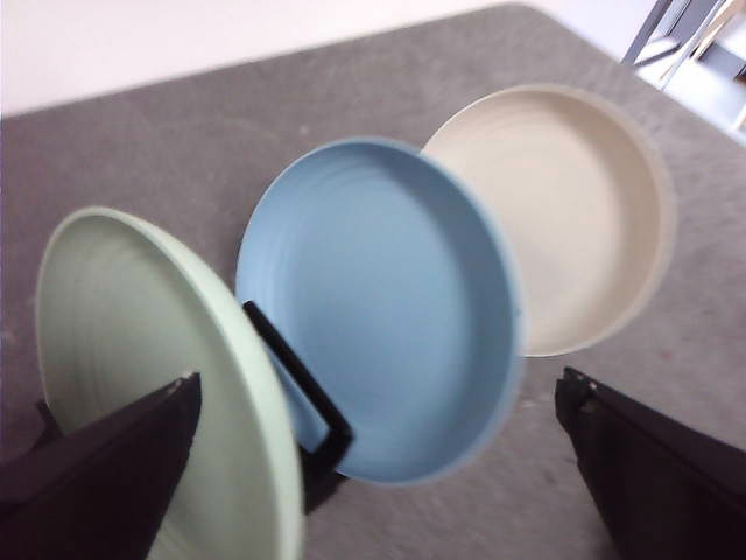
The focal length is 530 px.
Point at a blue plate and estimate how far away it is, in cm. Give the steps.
Location: (371, 261)
Endpoints: (304, 156), (475, 449)
Span in pixels = √((475 - 304)² + (449 - 156)²) = 339 px
True span ≈ 20.3 cm
Distance from the camera = focal length × true span / span in pixels = 530 × 20.3 / 339 = 31.7 cm
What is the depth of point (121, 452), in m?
0.077
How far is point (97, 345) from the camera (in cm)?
26.3
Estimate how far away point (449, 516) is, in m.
0.353
